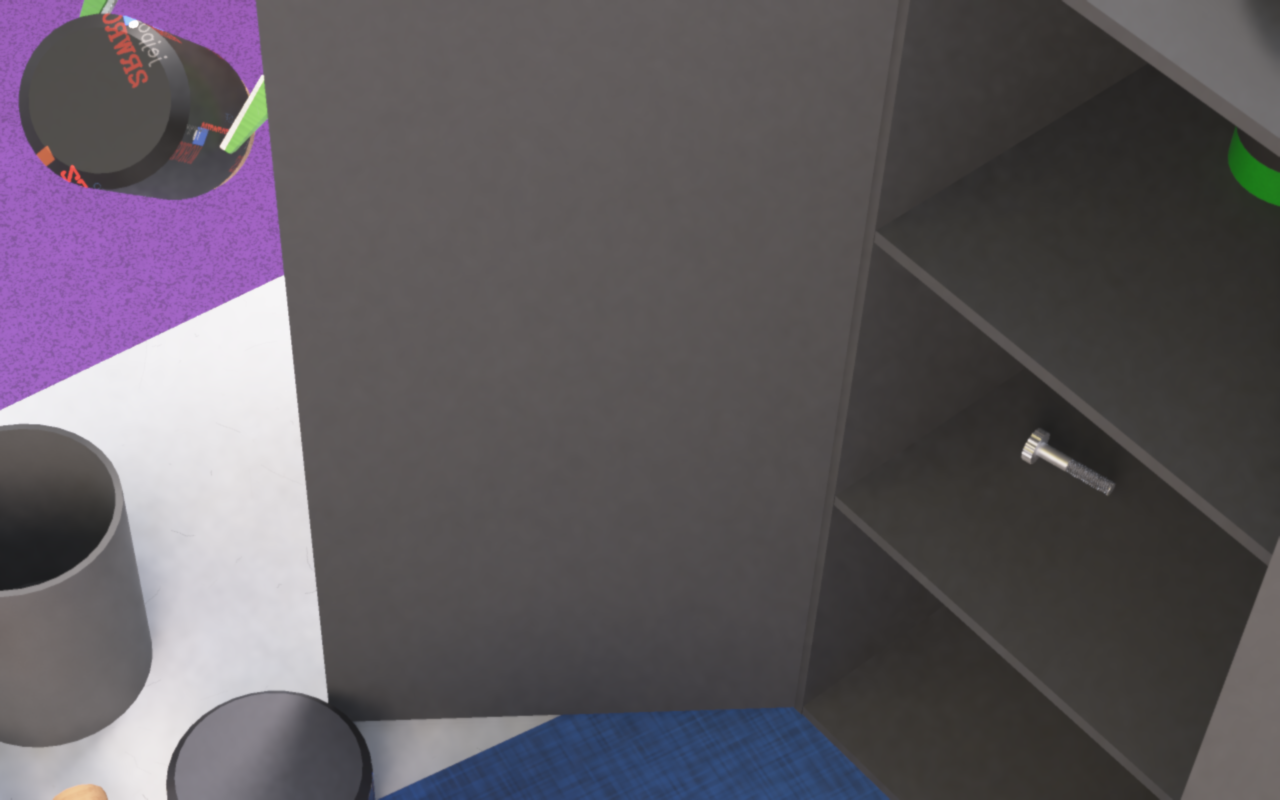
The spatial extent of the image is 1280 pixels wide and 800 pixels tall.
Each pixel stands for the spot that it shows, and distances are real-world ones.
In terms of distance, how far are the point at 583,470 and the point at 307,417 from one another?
0.11 meters

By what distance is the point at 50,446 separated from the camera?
3.511ft

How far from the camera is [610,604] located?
1.05 meters

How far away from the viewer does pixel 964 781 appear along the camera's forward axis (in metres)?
1.09

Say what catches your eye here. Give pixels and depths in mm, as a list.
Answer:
- jar (131, 109): 976 mm

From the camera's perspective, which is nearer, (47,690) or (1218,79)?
(1218,79)

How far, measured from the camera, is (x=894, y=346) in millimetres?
950

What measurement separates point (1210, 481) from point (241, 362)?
56.7cm

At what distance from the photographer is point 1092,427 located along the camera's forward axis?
102.5cm

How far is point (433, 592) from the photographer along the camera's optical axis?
1.03 m

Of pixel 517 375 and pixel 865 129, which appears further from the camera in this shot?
pixel 517 375

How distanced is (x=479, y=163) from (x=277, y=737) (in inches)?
12.50

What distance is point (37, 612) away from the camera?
3.344 ft

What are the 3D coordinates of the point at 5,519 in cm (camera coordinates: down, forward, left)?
(5.2, 110.4, 27.6)

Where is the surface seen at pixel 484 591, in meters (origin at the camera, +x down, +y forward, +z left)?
(0.078, 1.034, 0.063)

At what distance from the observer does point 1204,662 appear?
3.123ft

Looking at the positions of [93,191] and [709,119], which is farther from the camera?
[93,191]

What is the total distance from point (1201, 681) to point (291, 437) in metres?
0.47
